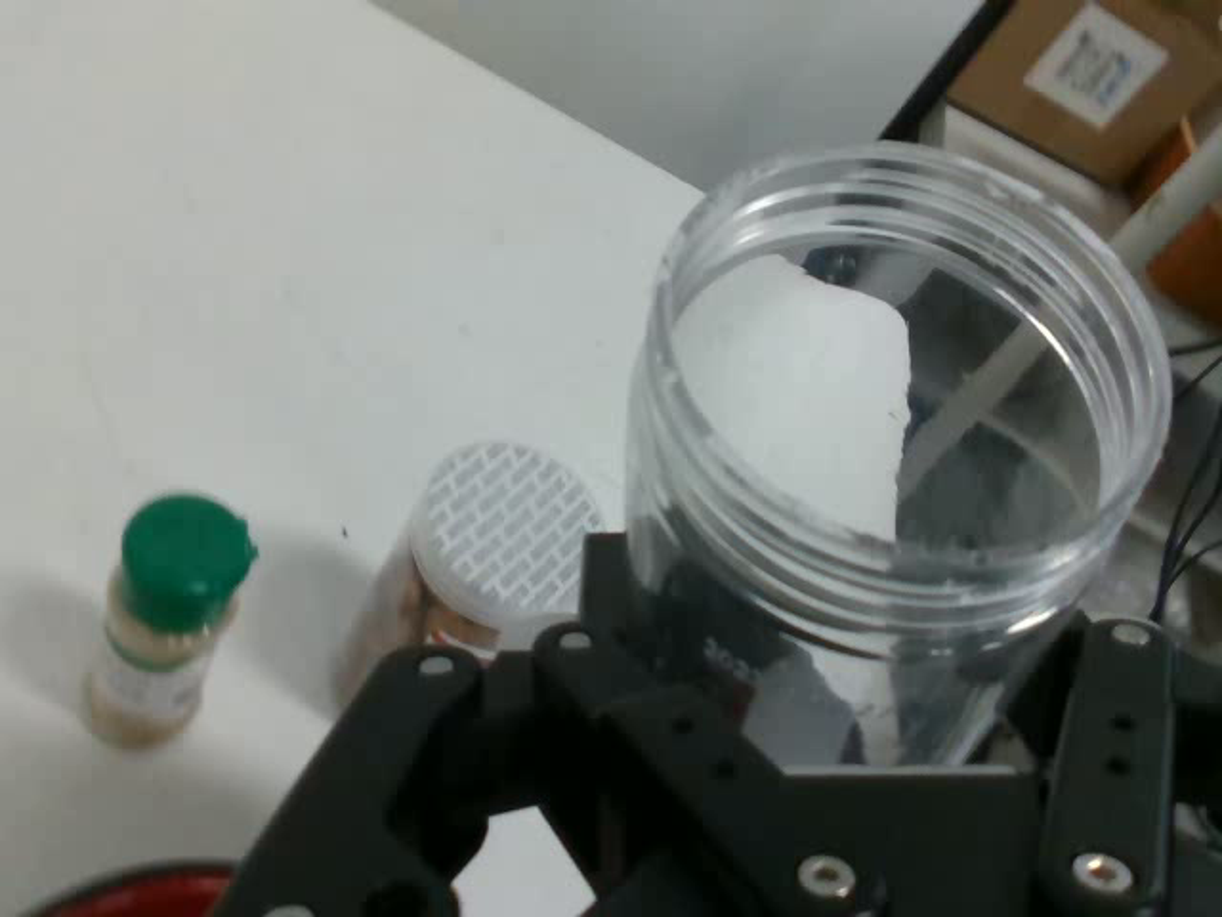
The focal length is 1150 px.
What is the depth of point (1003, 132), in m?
1.258
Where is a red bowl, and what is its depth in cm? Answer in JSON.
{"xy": [176, 889], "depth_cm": 32.2}
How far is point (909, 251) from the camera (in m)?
0.180
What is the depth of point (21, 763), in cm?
38.2
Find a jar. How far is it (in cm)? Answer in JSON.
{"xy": [188, 553], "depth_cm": 33.7}
